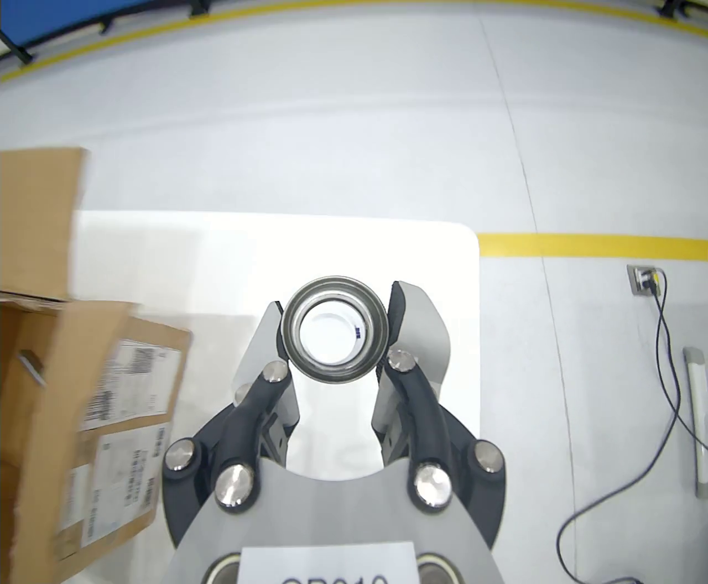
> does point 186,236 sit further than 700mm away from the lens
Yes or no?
no
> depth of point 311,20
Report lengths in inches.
53.1in
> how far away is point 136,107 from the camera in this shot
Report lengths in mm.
1272mm
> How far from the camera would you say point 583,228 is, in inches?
37.4in
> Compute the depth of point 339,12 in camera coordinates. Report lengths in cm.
135.1cm
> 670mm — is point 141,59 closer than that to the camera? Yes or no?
no
